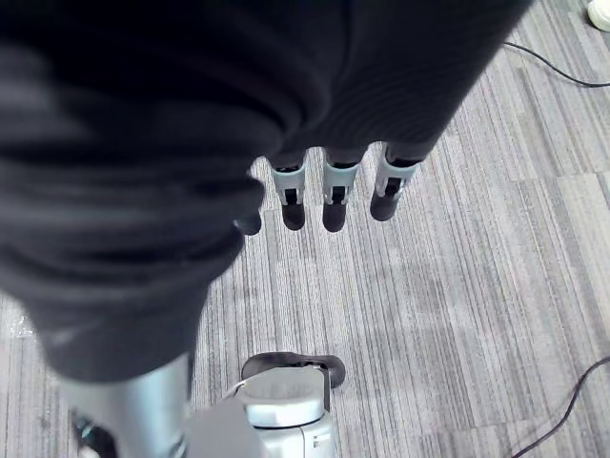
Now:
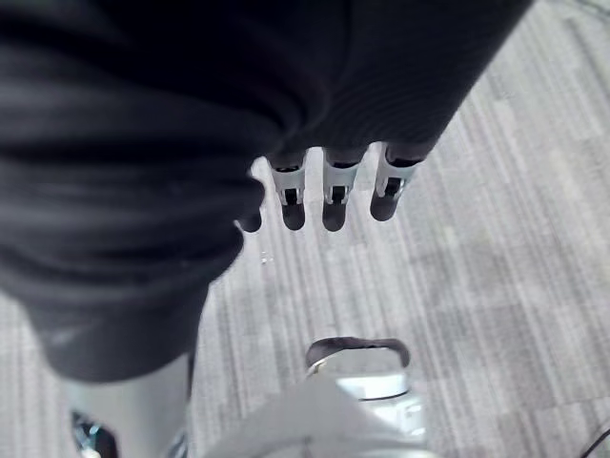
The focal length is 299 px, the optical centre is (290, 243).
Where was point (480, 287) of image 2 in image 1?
[416, 309]
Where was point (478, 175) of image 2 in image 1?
[425, 202]
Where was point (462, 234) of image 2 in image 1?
[405, 257]
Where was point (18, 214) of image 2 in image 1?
on the gripper
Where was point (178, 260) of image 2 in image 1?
on the gripper
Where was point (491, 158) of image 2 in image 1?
[437, 188]
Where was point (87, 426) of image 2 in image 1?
on the gripper
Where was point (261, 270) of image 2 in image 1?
hidden
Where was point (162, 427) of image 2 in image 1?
on the gripper
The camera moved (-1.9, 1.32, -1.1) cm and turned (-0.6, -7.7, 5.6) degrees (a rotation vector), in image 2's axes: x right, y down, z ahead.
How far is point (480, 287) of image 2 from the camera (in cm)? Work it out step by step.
Same point in image 1: (416, 309)
Lens distortion: small
Without the rotation = (416, 309) rotated by (0.6, 7.7, -5.6) degrees = (472, 295)
Shift in x = 472 − 480 = -8 px, too small to triangulate
Estimated depth ≈ 57.3 cm
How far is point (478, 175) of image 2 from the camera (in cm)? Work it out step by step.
Same point in image 1: (425, 202)
Lens distortion: small
Without the rotation = (425, 202) rotated by (0.6, 7.7, -5.6) degrees = (472, 180)
Shift in x = 472 − 478 = -6 px, too small to triangulate
Estimated depth ≈ 63.2 cm
